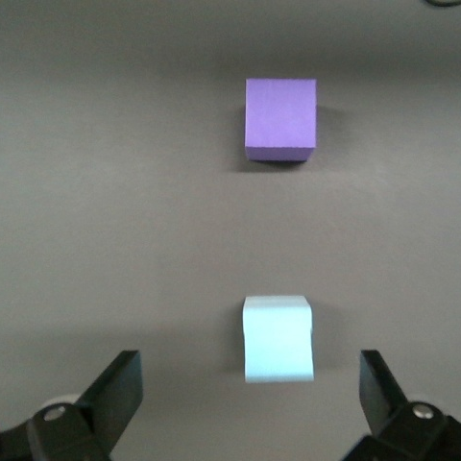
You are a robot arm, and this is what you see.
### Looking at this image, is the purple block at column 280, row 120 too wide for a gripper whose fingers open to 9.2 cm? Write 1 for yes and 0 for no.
0

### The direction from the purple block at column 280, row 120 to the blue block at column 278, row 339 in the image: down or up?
Down.

